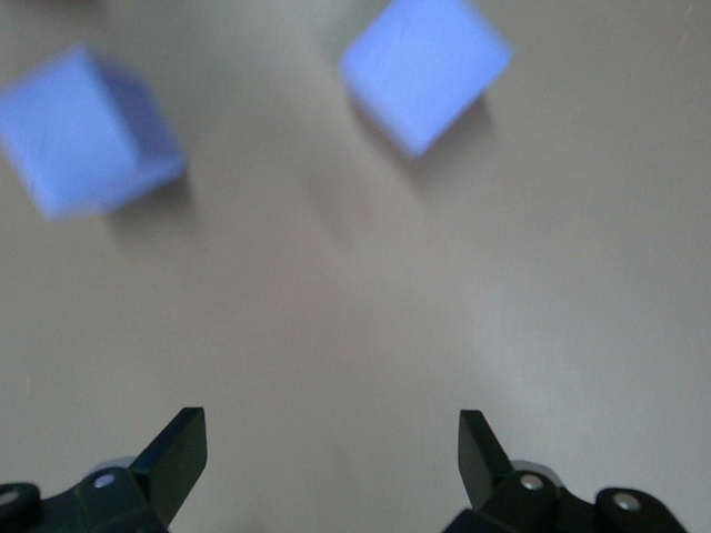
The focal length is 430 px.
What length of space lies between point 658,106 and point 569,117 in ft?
0.177

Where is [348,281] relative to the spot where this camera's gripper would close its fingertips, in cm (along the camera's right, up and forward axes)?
(0.3, 5.5, 12.7)

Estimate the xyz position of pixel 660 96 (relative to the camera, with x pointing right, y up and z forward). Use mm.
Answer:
(185, 108, 262)

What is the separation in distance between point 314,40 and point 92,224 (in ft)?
0.624

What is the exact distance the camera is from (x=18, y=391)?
316 millimetres

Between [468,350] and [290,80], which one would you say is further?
[468,350]

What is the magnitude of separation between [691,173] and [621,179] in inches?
1.71

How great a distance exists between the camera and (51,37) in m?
0.265

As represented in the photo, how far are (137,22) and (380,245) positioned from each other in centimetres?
20.4

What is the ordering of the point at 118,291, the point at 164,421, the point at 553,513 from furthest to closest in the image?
the point at 164,421 > the point at 118,291 > the point at 553,513

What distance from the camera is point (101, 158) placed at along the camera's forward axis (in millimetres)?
219

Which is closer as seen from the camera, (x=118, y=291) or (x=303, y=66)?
(x=303, y=66)

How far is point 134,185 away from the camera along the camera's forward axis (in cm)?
27.0

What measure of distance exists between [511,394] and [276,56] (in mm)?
276

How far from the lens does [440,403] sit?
309 mm

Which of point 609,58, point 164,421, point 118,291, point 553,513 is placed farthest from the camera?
point 164,421

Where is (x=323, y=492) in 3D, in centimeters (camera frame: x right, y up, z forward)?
(-2.7, -16.9, 32.7)

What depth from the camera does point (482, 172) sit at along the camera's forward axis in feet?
0.900

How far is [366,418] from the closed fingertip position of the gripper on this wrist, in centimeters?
15.6

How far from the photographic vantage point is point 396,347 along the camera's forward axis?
0.301 metres

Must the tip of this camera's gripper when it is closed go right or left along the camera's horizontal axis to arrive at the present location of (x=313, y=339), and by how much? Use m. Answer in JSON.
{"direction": "left", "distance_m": 0.021}

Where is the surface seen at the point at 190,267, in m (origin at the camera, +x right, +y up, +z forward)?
(-0.115, 0.003, 0.293)

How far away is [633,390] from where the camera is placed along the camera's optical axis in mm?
302

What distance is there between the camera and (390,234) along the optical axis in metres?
0.284

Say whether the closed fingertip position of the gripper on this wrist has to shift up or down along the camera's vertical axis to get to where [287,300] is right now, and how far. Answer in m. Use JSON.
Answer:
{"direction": "up", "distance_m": 0.042}

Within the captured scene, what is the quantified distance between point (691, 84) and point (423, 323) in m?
0.220

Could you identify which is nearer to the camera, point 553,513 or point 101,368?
point 553,513
